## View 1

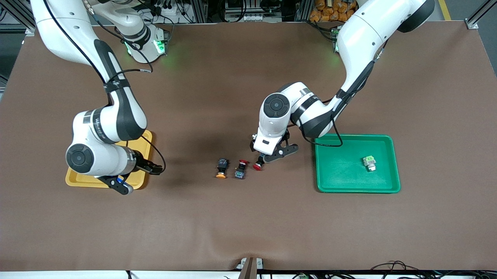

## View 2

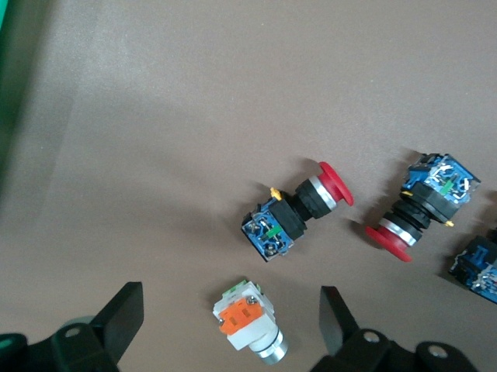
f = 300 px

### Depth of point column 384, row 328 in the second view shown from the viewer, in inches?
Maybe 10.1 inches.

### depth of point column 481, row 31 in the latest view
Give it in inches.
Somewhere near 8.5 inches.

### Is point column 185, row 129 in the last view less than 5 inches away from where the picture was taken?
no

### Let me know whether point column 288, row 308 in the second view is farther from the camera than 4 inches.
yes

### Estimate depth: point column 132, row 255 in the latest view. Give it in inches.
That's 9.7 inches.

